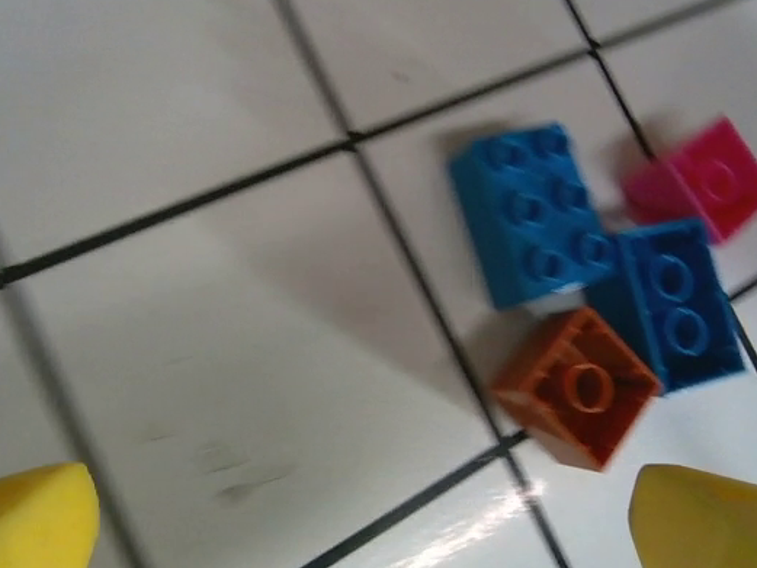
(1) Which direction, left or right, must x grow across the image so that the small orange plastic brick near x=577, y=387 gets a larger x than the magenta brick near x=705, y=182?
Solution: left
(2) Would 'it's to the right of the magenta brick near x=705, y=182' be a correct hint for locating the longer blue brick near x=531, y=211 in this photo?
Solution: no
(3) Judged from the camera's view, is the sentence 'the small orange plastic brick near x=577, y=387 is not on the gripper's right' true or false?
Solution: false
